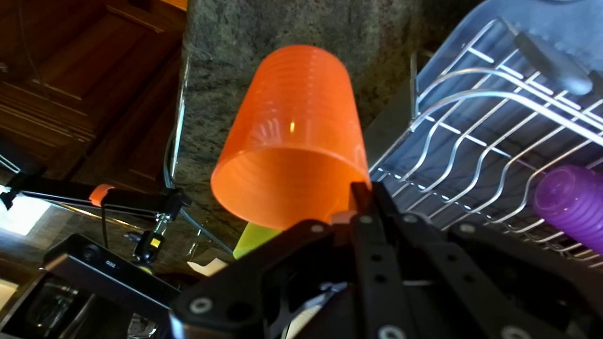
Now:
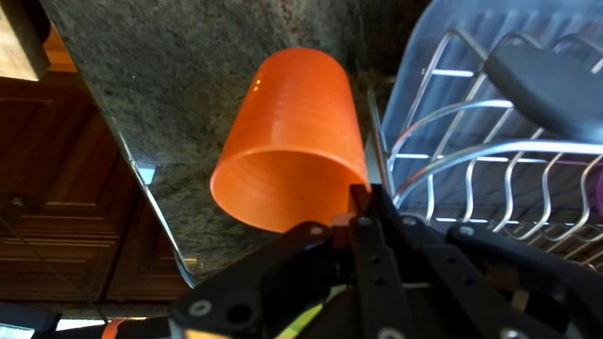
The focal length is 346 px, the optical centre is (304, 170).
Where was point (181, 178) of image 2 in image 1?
[223, 78]
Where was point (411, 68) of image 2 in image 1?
[450, 47]
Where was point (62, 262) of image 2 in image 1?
[31, 139]
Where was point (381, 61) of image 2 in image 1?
[428, 37]
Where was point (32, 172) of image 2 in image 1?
[26, 44]
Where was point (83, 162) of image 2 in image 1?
[81, 55]
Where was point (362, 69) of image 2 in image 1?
[411, 38]
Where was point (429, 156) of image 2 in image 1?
[433, 122]
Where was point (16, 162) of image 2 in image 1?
[12, 28]
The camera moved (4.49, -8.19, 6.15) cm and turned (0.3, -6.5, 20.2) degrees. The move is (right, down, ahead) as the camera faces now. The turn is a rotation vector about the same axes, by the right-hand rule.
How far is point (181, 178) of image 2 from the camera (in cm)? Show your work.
In image 1: (223, 78)
Lens distortion: small
Corrected for the turn = (223, 78) rotated by (-0.3, 6.5, -20.2) degrees = (237, 108)
Parallax in y = 108 - 178 = -70 px
Pixels from centre = 108 - 170 = -62 px
Depth = (focal length × move down - pixels from centre × move ahead) / parallax = (346 × (-8.19) - (-62) × 6.15) / (-70) = (-2833.74 - (-381.3)) / (-70) = -2452.44 / (-70) = 35.0 cm
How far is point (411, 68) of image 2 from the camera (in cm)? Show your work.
In image 1: (450, 47)
Lens distortion: small
Corrected for the turn = (450, 47) rotated by (-0.3, 6.5, -20.2) degrees = (443, -9)
Parallax in y = -9 - 68 = -77 px
Pixels from centre = -9 - 170 = -179 px
Depth = (focal length × move down - pixels from centre × move ahead) / parallax = (346 × (-8.19) - (-179) × 6.15) / (-77) = (-2833.74 - (-1100.85)) / (-77) = -1732.89 / (-77) = 22.5 cm
